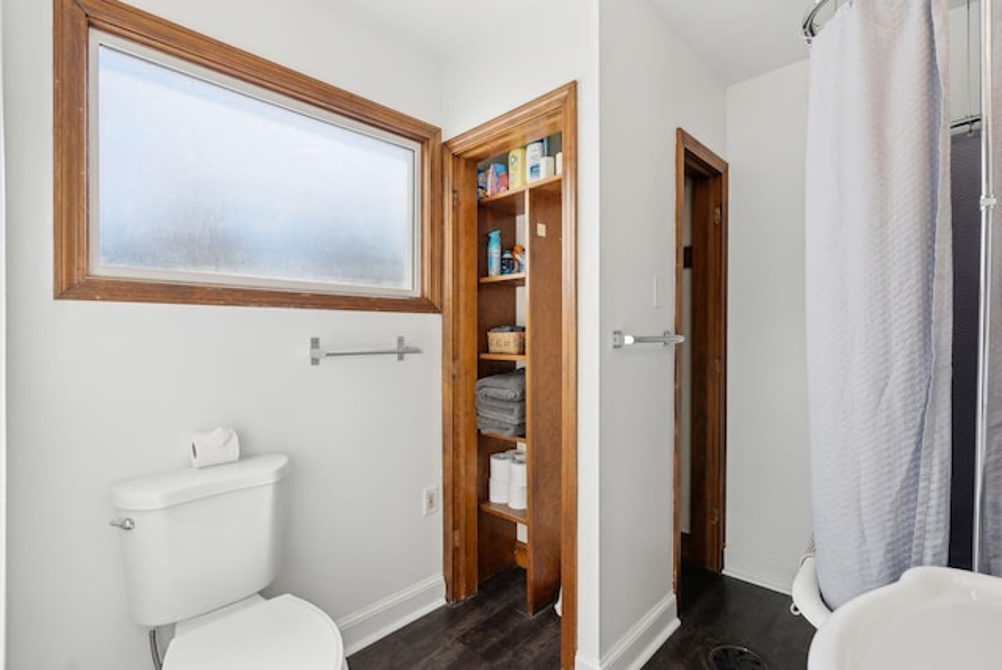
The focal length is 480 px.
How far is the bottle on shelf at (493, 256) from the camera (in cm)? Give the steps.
Edge pixels: (494, 229), (494, 276)
True size ≈ 21.1 cm
Size in the image = 276 − 229 = 47 px
Distance = focal length × true size / size in the image = 480 × 21.1 / 47 = 215.5 cm
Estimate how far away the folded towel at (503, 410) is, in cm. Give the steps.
Edge pixels: (475, 407), (525, 413)
True size ≈ 20.8 cm
Size in the image = √((525 − 475)² + (413 − 407)²) = 50 px
Distance = focal length × true size / size in the image = 480 × 20.8 / 50 = 199.7 cm
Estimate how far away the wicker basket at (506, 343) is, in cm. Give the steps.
Edge pixels: (487, 342), (525, 342)
True size ≈ 16.4 cm
Size in the image = 525 − 487 = 38 px
Distance = focal length × true size / size in the image = 480 × 16.4 / 38 = 207.2 cm
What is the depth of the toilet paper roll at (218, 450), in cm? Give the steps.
Edge pixels: (189, 447), (240, 447)
True size ≈ 14.7 cm
Size in the image = 240 − 189 = 51 px
Distance = focal length × true size / size in the image = 480 × 14.7 / 51 = 138.4 cm
